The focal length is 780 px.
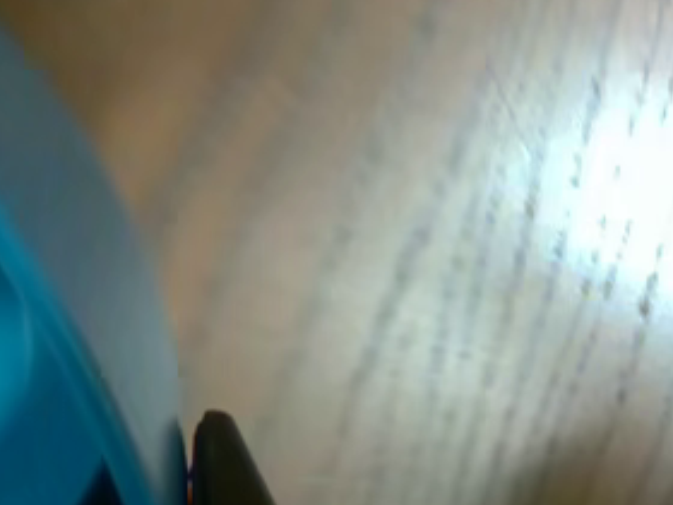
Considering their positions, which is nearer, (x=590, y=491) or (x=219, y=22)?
(x=219, y=22)

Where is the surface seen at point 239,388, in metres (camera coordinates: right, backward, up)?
(-0.022, -0.174, -0.030)

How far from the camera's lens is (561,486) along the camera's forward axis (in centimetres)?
19.0

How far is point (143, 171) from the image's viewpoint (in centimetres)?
15.4

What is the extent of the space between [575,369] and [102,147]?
109 millimetres

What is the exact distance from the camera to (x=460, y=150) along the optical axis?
0.160 m

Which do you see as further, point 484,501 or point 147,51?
point 484,501

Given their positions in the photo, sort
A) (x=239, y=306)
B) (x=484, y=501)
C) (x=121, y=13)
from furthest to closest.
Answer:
(x=484, y=501), (x=239, y=306), (x=121, y=13)

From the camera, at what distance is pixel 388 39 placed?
15.0cm

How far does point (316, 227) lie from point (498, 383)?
5.3 centimetres

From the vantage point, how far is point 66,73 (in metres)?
0.145

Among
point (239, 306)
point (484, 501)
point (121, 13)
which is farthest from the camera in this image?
point (484, 501)

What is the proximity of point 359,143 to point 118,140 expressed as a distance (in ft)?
0.157

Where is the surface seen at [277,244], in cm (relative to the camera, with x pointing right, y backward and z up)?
(-1.3, -16.3, 0.2)

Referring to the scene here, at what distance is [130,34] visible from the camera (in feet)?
0.473

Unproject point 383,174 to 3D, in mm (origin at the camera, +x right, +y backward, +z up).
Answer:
(9, -160, 16)

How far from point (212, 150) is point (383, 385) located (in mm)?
64

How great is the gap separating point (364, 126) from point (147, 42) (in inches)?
1.79

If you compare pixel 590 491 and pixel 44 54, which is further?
pixel 590 491

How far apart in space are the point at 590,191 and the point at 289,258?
0.060m

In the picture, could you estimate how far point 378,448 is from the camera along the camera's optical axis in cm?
18.3

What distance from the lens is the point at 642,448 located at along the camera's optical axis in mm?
188

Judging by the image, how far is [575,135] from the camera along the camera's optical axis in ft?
0.528
